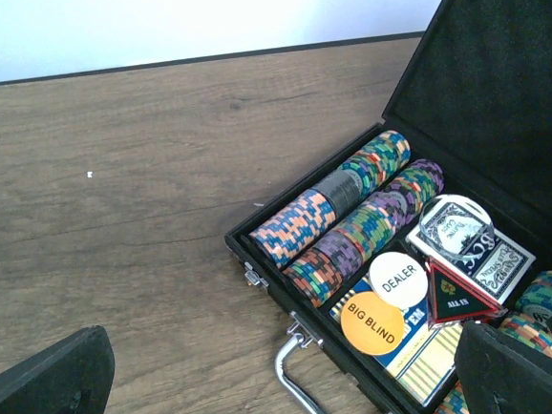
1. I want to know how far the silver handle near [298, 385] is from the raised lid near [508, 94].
0.290m.
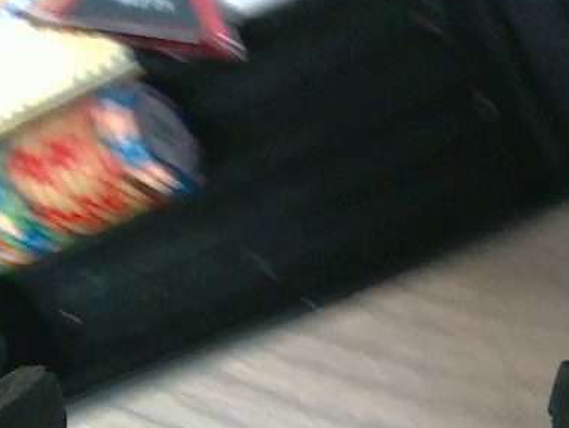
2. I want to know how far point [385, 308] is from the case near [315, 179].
0.051m.
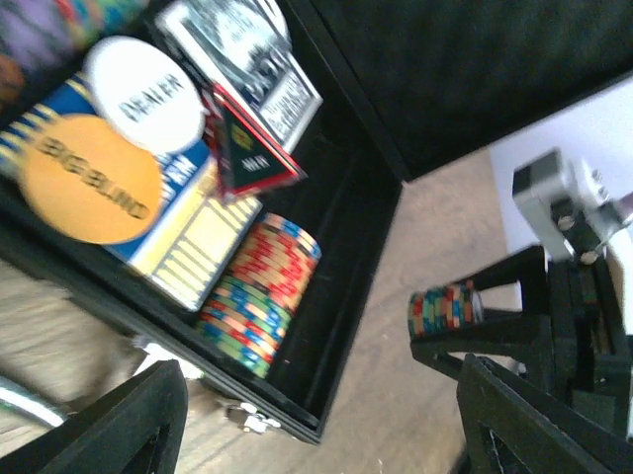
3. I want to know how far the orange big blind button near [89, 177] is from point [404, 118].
0.227m.
